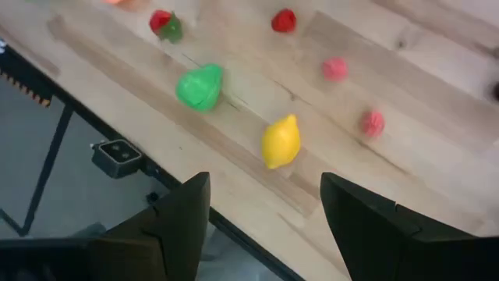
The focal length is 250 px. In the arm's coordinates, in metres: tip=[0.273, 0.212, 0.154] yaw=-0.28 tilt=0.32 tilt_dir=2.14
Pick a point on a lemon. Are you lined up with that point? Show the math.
Lemon: pixel (281, 140)
Where the gripper would land: (298, 133)
Offset right in the picture ≈ -0.017 m
Offset up in the picture ≈ -0.007 m
Picture right, in the arm's axes = (cos(yaw), sin(yaw)) = (cos(-0.28), sin(-0.28)) = (0.961, -0.276)
Picture up, in the arm's axes = (-sin(yaw), cos(yaw)) = (0.276, 0.961)
Move = offset right * picture right + offset up * picture up = -0.017 * (0.961, -0.276) + (-0.007) * (0.276, 0.961) = (-0.018, -0.002) m
Target = tip + move = (0.273, 0.212) + (-0.018, -0.002) = (0.255, 0.210) m
Distance to move = sqrt((-0.018)^2 + (-0.002)^2) = 0.018 m
Lined up (within 0.02 m)? 0.018 < 0.02, so yes
